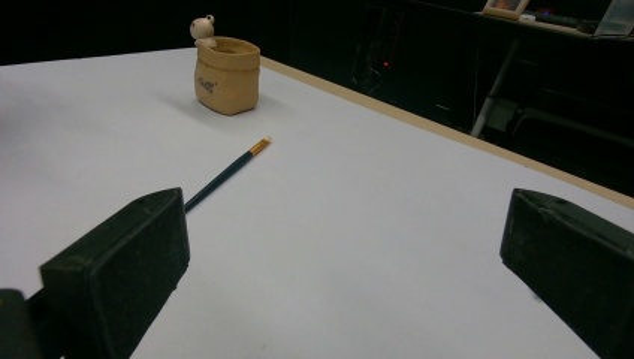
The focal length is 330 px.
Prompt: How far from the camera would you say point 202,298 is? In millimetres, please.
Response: The depth of point 202,298 is 197 millimetres.

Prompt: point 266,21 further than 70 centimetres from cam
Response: Yep.

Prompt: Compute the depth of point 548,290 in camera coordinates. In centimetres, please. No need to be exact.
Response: In camera coordinates, point 548,290 has a depth of 8 centimetres.

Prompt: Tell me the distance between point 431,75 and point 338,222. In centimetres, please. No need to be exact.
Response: distance from point 431,75 to point 338,222 is roughly 179 centimetres

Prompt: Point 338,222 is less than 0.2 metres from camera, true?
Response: Nope.

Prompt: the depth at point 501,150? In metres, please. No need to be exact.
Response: In camera coordinates, point 501,150 has a depth of 0.48 metres.

